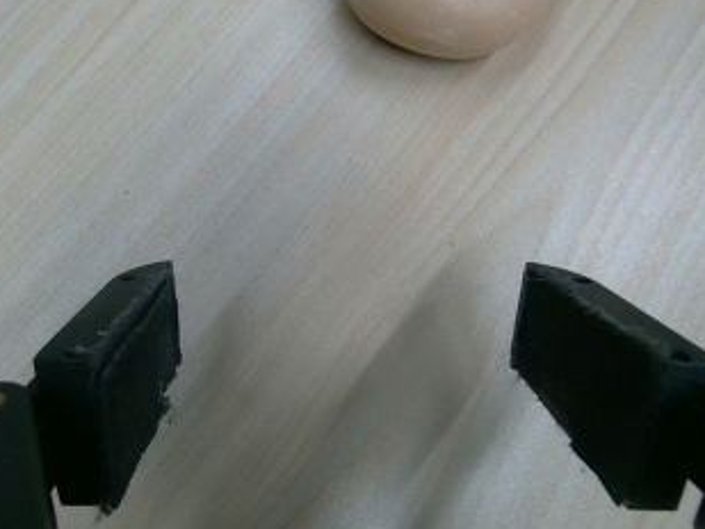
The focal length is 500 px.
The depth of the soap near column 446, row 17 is 11.7 cm.
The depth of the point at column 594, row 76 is 14.0 cm.
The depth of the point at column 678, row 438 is 7.1 cm.
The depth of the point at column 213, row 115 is 12.9 cm.
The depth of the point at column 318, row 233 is 12.6 cm.
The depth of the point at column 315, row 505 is 11.6 cm.
